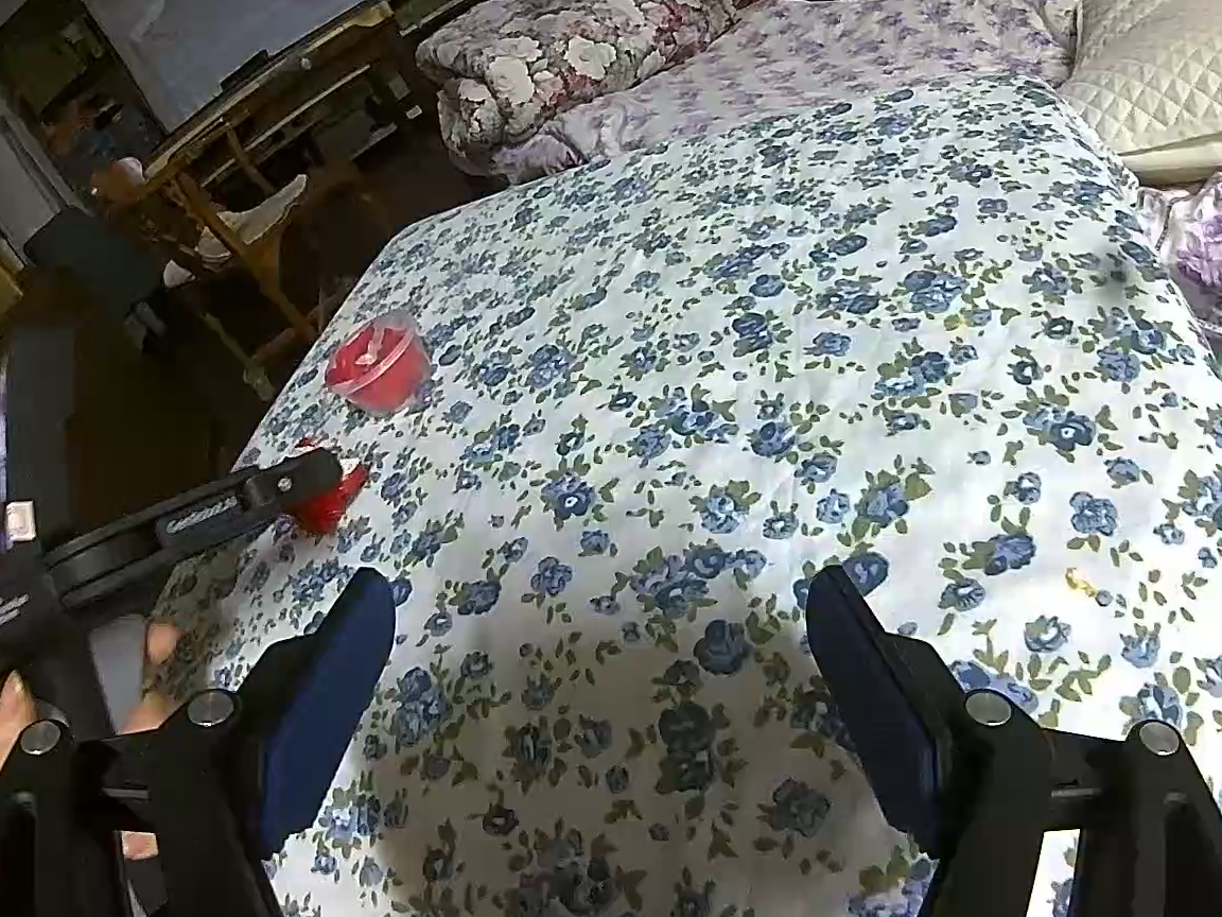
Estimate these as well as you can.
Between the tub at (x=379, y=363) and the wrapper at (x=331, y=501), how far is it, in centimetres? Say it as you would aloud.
Seven centimetres.
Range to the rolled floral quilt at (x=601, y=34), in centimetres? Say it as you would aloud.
One hundred fourteen centimetres.
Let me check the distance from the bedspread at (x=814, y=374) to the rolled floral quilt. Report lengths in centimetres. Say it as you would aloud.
One hundred seventeen centimetres.
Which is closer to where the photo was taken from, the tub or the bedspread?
The bedspread.
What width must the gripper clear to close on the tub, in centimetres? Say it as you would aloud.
Five centimetres.
